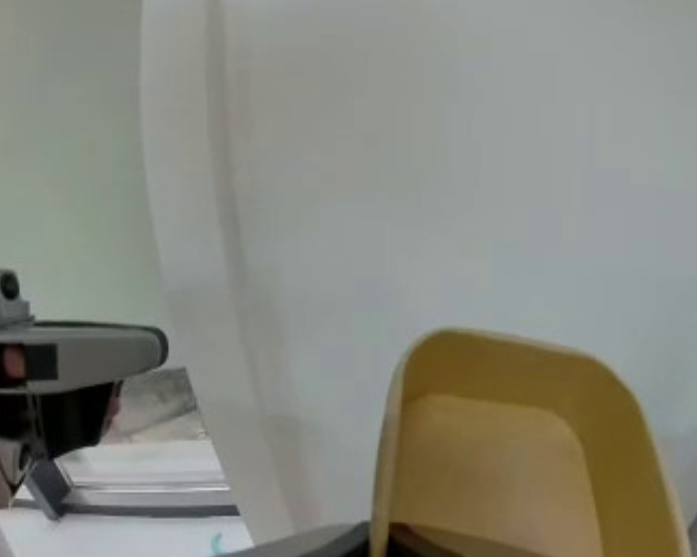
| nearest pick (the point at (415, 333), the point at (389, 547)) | the point at (389, 547) |
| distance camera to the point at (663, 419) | 18.6 inches |
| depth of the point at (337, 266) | 17.5 inches |
